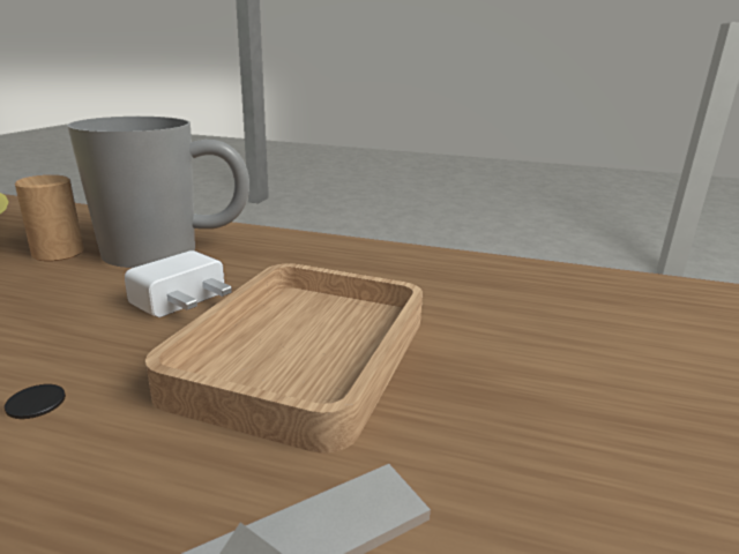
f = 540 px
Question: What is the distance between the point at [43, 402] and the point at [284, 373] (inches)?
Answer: 3.7 inches

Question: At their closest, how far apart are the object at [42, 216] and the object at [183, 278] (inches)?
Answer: 3.6 inches

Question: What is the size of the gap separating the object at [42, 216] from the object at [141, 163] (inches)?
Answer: 0.4 inches

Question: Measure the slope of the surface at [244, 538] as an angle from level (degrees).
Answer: 30°

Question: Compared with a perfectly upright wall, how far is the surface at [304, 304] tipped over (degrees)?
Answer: 90°

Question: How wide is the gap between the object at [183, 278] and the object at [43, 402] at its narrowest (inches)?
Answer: 2.5 inches

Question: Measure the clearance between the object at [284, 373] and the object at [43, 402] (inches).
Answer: 1.3 inches

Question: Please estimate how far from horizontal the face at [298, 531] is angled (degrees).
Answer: 0°

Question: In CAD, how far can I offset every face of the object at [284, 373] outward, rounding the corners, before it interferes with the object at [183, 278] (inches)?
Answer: 0.5 inches

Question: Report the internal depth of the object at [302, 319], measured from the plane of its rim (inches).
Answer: 0.5 inches

